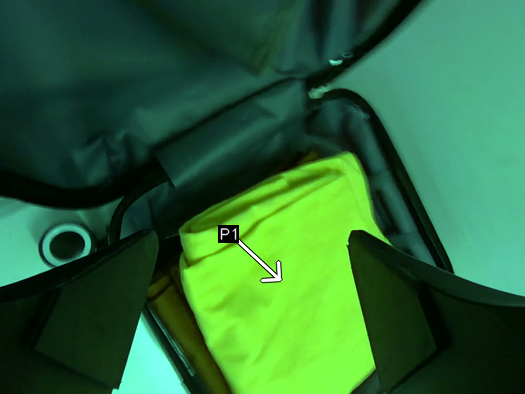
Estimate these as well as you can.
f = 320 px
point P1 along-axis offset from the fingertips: 8.3 cm
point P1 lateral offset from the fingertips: Right by 2.3 cm
